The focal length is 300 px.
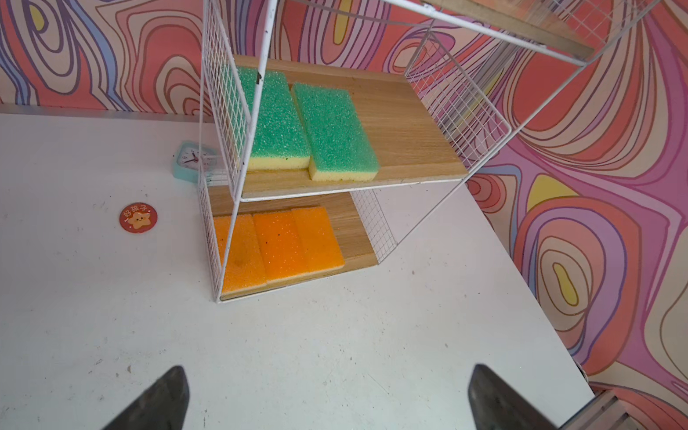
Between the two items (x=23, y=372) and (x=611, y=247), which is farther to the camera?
(x=611, y=247)

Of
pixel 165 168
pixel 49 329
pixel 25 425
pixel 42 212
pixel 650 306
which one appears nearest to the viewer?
pixel 25 425

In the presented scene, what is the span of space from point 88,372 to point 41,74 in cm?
45.0

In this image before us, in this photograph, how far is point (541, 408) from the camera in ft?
1.86

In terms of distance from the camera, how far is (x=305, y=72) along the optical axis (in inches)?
14.76

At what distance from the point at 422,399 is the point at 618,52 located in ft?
2.36

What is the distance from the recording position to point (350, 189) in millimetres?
310

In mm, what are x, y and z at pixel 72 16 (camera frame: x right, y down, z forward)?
(-405, -277, 417)

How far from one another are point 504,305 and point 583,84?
0.47 m

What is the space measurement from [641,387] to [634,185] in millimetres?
378

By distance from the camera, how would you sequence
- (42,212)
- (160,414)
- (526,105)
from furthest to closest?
(526,105), (42,212), (160,414)

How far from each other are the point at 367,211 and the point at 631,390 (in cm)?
63.7

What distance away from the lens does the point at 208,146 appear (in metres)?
0.52

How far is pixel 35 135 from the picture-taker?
441 mm

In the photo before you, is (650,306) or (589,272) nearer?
(650,306)

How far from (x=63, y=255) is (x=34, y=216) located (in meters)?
0.07

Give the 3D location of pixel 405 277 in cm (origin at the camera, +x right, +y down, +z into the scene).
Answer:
(12.0, 11.6, 59.3)

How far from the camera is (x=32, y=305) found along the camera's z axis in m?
0.34

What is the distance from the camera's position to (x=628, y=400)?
64.2 centimetres

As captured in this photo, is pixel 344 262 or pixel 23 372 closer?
pixel 23 372

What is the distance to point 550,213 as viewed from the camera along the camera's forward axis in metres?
0.73

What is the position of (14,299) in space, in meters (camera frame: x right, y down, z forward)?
(-0.399, 0.096, 0.334)

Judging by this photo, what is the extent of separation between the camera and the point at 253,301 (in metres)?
0.45
